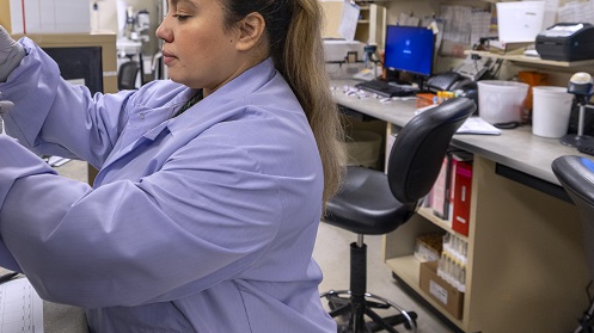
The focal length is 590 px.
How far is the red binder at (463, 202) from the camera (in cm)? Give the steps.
Endpoints: (463, 160), (459, 234)
True span ~ 28.6 cm
Span in pixels = sqrt((463 - 459)**2 + (234 - 160)**2) = 74 px
Depth = focal length * true span / span in pixels = 590 * 28.6 / 74 = 228.0 cm
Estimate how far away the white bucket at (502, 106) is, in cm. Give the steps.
Endpoints: (477, 91), (528, 91)
True span ~ 21.6 cm
Span in pixels = 528 - 477 = 51 px
Depth = focal length * true span / span in pixels = 590 * 21.6 / 51 = 249.9 cm
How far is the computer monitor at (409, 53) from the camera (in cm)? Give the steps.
Endpoints: (384, 50), (434, 50)
True span ~ 29.8 cm
Span in pixels = 434 - 384 = 50 px
Depth = focal length * true span / span in pixels = 590 * 29.8 / 50 = 351.6 cm
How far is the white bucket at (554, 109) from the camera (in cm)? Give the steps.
Endpoints: (552, 86), (552, 138)
True span ~ 19.8 cm
Span in pixels = 138 - 86 = 52 px
Depth = focal length * true span / span in pixels = 590 * 19.8 / 52 = 224.7 cm
